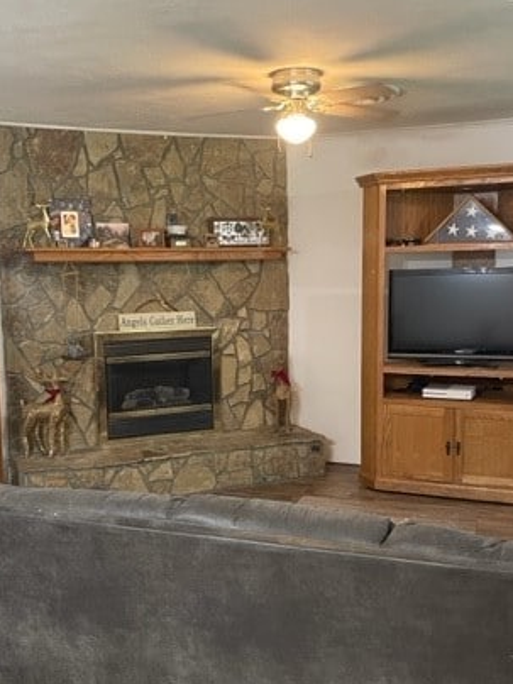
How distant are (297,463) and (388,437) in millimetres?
715

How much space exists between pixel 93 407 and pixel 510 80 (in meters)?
3.29

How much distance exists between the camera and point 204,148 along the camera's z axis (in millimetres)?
5724

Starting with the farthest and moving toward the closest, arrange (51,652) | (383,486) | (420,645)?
(383,486) → (51,652) → (420,645)

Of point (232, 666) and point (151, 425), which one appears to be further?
point (151, 425)

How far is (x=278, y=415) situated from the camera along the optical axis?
19.8ft

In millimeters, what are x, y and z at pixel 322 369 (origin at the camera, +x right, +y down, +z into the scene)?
(503, 217, 6100)

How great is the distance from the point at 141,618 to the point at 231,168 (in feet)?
13.6

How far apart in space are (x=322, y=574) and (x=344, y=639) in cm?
18

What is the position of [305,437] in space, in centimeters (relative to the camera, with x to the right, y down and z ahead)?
(35, 69, 571)

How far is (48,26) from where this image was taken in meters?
3.08

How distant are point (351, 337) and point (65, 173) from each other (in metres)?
2.36

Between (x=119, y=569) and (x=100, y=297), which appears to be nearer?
(x=119, y=569)

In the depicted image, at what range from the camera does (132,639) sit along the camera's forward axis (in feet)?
7.28

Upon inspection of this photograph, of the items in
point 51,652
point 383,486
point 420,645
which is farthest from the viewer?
point 383,486

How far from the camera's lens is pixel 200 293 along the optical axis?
5812 mm

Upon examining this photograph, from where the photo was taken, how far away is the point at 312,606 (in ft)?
6.63

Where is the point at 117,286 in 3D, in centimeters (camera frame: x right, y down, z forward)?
(-97, -38, 555)

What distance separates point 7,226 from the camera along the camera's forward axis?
522cm

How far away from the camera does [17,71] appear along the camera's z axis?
12.5 feet

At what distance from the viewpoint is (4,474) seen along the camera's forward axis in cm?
491

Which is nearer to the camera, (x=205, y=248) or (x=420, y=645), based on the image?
(x=420, y=645)

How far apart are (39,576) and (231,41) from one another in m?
2.25
